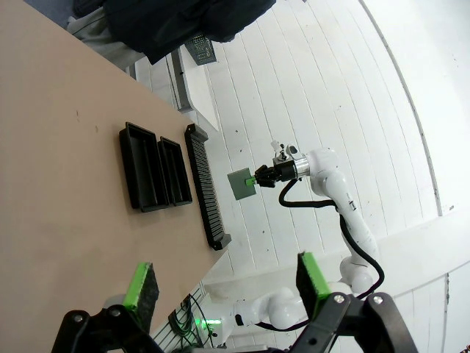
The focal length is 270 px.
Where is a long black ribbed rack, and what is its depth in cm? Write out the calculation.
Position in the image: (194, 135)
Endpoints: (192, 124), (221, 248)
Size in the image = √((221 - 192)² + (248 - 124)²) = 127 px
Actual size ≈ 46.8 cm
Depth = focal length · actual size / size in the image = 270 · 46.8 / 127 = 99.5 cm
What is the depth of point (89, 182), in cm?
39.5
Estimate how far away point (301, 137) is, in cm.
206.4
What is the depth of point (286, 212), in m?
2.046
